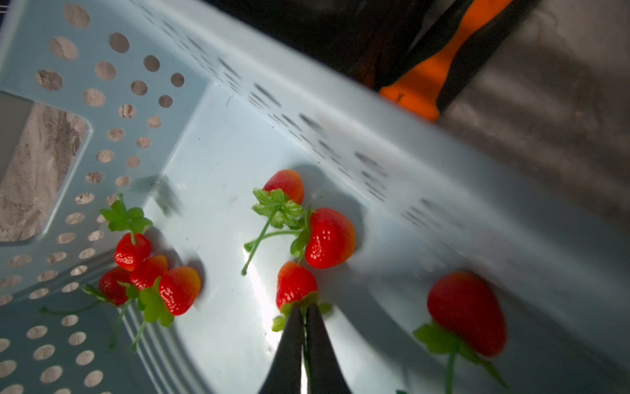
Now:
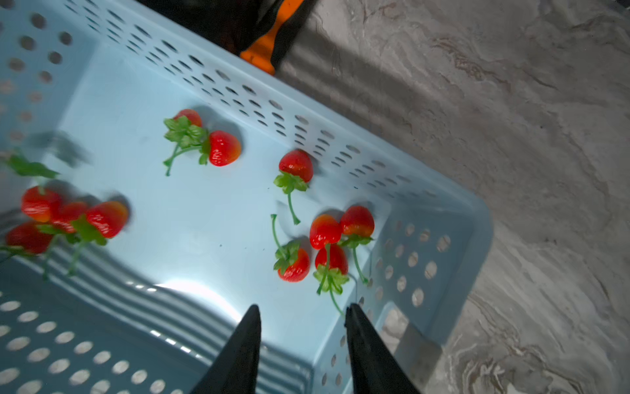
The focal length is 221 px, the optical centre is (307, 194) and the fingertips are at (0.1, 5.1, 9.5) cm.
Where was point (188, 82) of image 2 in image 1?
[295, 134]
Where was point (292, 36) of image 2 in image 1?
[485, 56]
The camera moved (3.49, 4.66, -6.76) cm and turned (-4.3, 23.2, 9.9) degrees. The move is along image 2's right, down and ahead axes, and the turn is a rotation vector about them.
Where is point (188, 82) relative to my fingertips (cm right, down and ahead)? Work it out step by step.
Match in image 1: (295, 134)
Lens distortion: small, but non-square pixels can throw off triangulation
Depth ≈ 15.9 cm
Right of the camera ≈ -8.6 cm
Down from the camera ≈ -7.5 cm
Offset = (right, down, depth) − fingertips = (-8.6, -7.5, 15.9) − (0.1, 5.1, 9.5) = (-8.7, -12.6, 6.4) cm
Between the fingers? no
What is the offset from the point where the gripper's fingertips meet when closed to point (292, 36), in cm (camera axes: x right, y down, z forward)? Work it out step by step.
Match in image 1: (485, 56)
Lens distortion: small
Corrected for the turn = (485, 56) rotated by (4.3, -23.2, -9.9) degrees = (352, 42)
Disparity in x = 352 − 292 = 60 px
Pixels from centre = 352 − 307 = 45 px
Depth = (focal length × move right − pixels from centre × move ahead) / disparity = (221 × 3.49 − 45 × (-6.76)) / 60 = (771.29 − (-304.2)) / 60 = 1075.49 / 60 = 17.9 cm
Right of the camera ≈ -1.2 cm
Down from the camera ≈ -11.9 cm
Offset = (right, down, depth) − fingertips = (-1.2, -11.9, 17.9) − (0.1, 5.1, 9.5) = (-1.3, -17.0, 8.4) cm
Between the fingers? no
